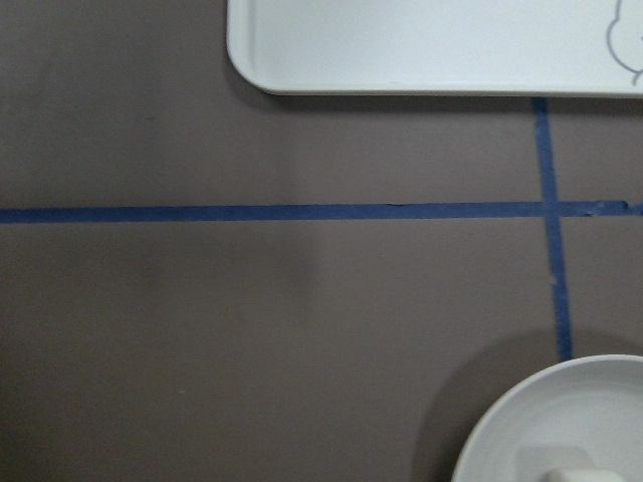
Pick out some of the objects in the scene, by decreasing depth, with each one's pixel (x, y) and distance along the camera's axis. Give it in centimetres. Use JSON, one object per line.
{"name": "white tray", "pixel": [555, 47], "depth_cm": 30.8}
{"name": "white object", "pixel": [586, 413], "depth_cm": 27.7}

